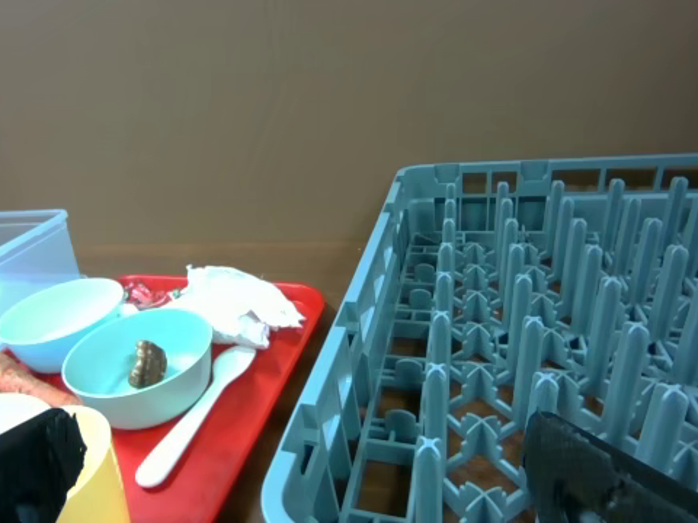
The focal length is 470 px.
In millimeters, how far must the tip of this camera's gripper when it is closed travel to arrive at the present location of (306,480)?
133

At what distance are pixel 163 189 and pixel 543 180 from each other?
0.492 metres

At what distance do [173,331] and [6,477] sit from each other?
359 mm

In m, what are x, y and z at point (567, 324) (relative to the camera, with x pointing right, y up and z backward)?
(0.186, -0.054, -0.425)

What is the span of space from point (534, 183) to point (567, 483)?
52.0 cm

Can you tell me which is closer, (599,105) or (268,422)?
(268,422)

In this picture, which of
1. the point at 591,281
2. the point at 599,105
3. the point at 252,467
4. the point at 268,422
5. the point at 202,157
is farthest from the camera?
the point at 202,157

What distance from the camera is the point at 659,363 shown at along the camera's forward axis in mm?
360

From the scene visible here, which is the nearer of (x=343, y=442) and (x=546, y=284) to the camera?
(x=343, y=442)

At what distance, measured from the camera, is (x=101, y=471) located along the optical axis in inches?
8.37

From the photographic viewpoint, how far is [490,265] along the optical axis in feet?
1.750

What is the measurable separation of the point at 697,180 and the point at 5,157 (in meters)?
0.904

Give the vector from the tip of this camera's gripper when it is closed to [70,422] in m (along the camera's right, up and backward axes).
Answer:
(-0.044, 0.003, 0.008)

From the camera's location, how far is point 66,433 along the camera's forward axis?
84mm

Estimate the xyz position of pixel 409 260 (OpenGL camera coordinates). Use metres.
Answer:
(0.067, 0.001, -0.548)

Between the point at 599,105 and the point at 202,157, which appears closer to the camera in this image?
the point at 599,105

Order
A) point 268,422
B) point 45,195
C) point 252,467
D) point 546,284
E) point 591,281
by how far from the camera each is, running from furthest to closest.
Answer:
point 45,195
point 546,284
point 591,281
point 268,422
point 252,467

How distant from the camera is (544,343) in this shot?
1.257 feet

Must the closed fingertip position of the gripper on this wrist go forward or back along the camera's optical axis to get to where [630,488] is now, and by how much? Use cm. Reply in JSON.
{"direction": "back", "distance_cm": 2.5}

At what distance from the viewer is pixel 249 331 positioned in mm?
417

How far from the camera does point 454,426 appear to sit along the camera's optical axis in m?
0.320

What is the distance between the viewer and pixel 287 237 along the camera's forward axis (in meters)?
0.656

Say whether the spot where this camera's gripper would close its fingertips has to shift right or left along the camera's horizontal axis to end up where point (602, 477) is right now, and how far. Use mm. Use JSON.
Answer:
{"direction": "right", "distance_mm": 49}

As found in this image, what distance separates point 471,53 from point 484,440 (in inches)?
15.71

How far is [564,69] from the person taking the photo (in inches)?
20.03

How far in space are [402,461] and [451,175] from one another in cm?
36.2

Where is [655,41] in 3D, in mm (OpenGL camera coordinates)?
(295, 214, -487)
